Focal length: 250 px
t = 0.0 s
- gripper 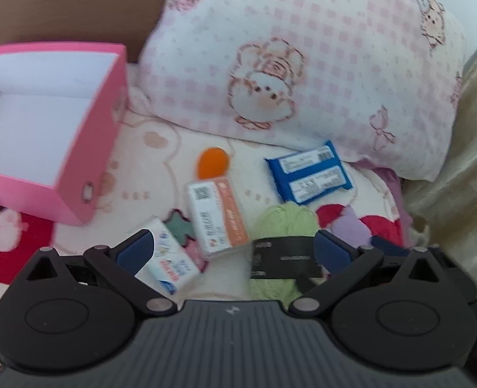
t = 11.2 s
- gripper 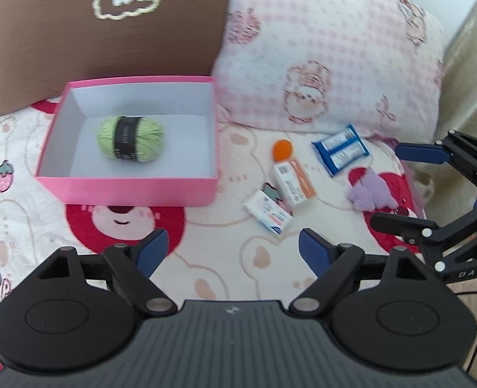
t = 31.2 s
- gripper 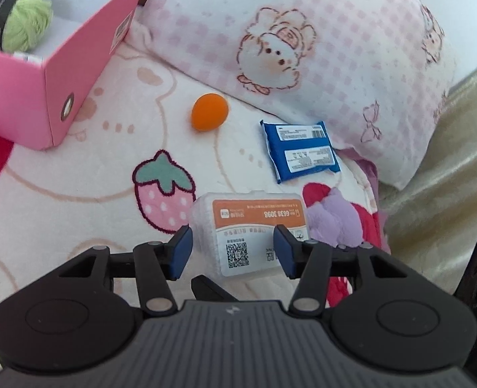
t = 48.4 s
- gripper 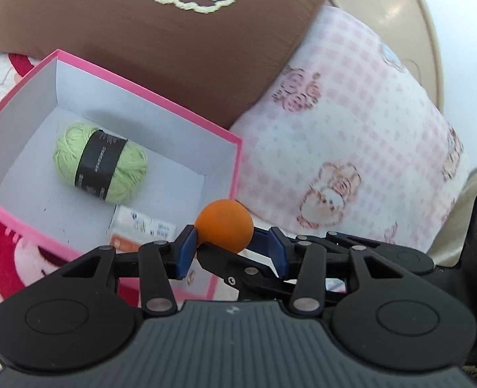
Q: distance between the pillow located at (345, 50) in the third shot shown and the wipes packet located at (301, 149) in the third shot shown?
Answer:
0.18 m.
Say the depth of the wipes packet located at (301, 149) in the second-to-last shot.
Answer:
0.33 m.
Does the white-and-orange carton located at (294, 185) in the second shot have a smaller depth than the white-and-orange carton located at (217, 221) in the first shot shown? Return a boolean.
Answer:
False
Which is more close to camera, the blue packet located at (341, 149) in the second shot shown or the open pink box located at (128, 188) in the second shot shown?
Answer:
The open pink box.
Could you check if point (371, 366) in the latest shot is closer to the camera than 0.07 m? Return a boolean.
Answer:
True
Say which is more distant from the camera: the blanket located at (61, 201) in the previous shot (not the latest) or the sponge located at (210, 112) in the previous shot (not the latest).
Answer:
The sponge.
